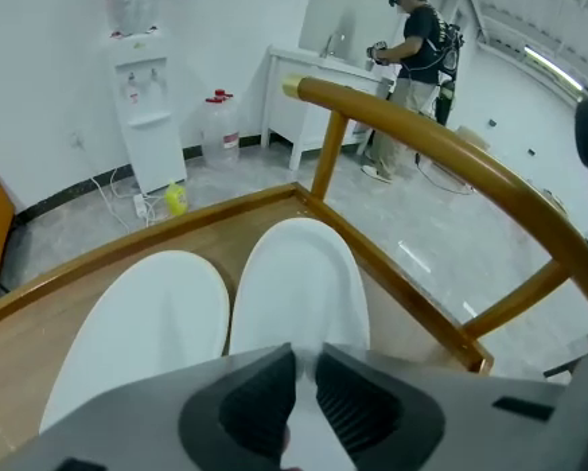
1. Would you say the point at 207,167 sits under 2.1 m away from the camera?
Yes.
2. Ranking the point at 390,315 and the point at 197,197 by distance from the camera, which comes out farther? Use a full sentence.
Of the two, the point at 390,315 and the point at 197,197, the farther is the point at 197,197.
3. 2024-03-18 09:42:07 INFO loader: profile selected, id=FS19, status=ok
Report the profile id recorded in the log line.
FS19
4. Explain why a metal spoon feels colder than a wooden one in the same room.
Metal conducts heat away from your hand faster than wood does.
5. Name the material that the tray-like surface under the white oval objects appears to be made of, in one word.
Wood
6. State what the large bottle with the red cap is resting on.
The grey floor
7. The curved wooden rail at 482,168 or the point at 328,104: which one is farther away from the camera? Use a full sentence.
Given the curved wooden rail at 482,168 and the point at 328,104, the farther one from the lens is the point at 328,104.
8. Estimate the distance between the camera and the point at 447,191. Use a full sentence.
The distance between the lens and the point at 447,191 is 1.917 m.
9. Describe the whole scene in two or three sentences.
Two white oval dishes lie on a wooden surface with a raised edge and a curved rail, with dark gripper fingers in the foreground. Behind it is a white-walled room with a shiny grey floor, a water dispenser, a large bottle and a white sink unit. A person in a dark shirt and light trousers stands near the sink, wearing a backpack-like device.
